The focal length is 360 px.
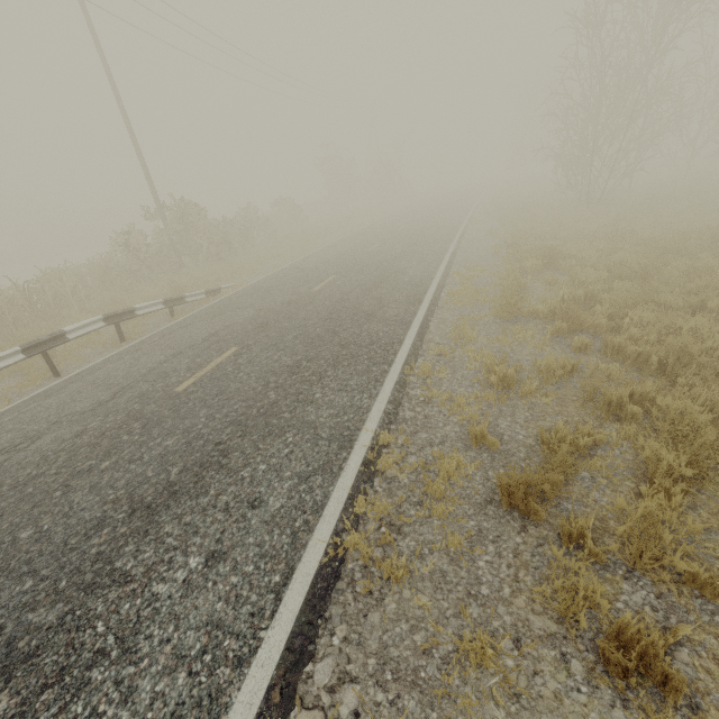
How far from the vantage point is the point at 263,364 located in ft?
22.4

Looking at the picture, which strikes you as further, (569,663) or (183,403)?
(183,403)

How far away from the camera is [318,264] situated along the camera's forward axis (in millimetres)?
14953

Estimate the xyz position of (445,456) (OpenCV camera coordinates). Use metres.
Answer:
(1.04, 1.18, 4.37)

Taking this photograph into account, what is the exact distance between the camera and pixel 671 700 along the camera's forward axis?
2.21 metres

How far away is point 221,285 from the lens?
545 inches

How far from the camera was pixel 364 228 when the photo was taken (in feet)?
80.3

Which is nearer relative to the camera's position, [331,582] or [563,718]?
[563,718]

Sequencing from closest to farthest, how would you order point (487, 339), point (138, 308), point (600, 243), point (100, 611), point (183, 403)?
1. point (100, 611)
2. point (183, 403)
3. point (487, 339)
4. point (138, 308)
5. point (600, 243)

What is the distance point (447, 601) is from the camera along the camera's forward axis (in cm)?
291

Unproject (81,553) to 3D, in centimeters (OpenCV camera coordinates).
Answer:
(-270, 188, 349)

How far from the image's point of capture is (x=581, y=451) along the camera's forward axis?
4105mm

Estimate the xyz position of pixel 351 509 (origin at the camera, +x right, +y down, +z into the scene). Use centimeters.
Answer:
(-9, 156, 373)

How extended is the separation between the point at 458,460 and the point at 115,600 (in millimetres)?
3513

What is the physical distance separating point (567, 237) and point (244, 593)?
1429cm

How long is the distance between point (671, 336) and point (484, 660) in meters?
5.13

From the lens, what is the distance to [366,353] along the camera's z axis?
6.80m

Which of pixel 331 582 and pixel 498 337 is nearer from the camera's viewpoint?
pixel 331 582

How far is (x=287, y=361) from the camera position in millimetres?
6828

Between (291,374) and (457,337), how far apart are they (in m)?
3.26

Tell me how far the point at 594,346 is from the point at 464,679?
5.68 metres

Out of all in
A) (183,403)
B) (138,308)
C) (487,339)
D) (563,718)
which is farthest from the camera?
(138,308)

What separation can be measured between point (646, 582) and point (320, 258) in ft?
50.1
